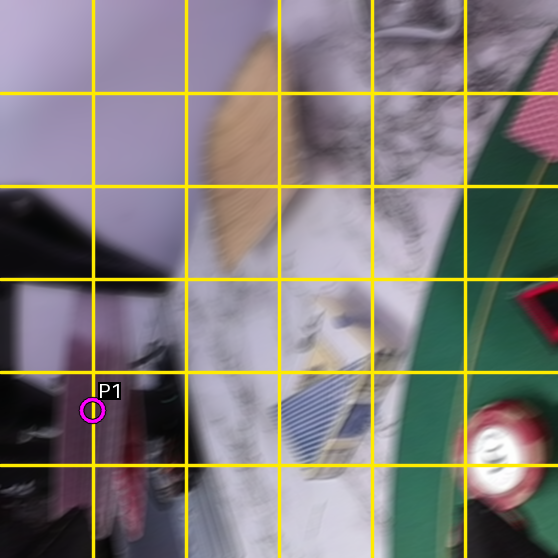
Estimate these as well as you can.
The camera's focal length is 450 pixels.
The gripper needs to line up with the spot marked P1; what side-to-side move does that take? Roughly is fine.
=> Left by 0.04 metres.
